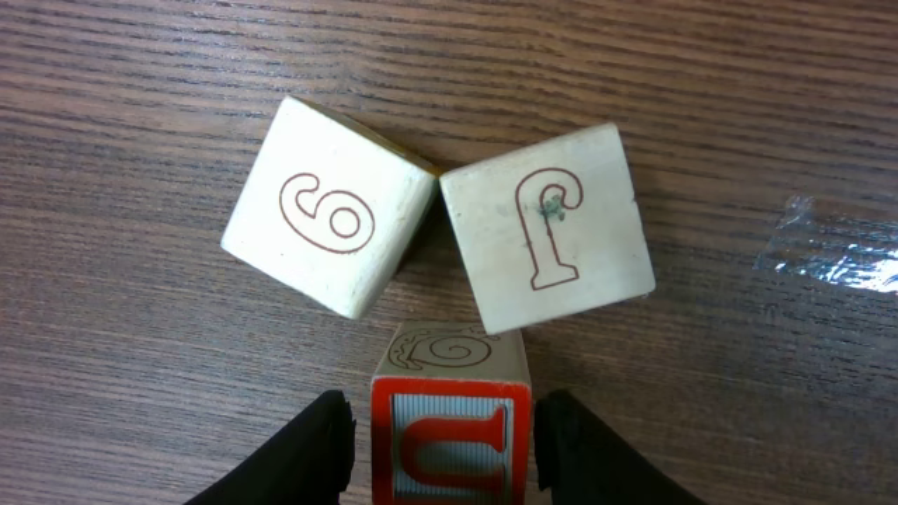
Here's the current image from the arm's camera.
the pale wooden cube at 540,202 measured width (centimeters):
3.0
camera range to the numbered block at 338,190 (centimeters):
7.8
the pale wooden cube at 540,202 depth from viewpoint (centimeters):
7.5
